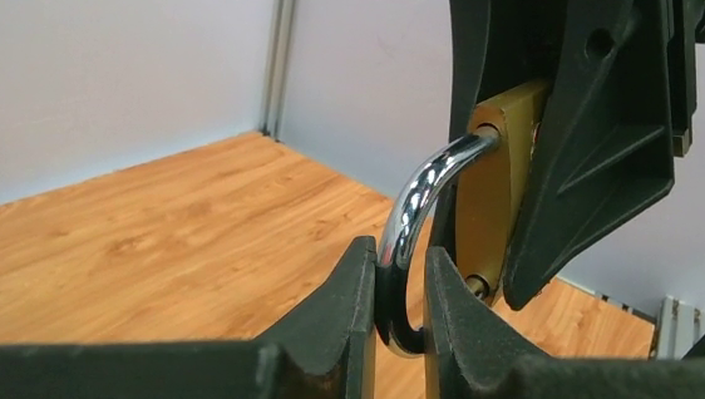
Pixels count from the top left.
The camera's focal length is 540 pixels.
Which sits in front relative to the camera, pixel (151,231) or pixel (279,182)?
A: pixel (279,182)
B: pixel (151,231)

B

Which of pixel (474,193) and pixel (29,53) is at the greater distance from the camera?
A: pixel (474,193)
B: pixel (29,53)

B

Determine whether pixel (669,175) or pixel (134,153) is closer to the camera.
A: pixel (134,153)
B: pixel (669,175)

B

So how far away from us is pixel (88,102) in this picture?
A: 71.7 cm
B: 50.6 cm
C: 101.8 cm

A

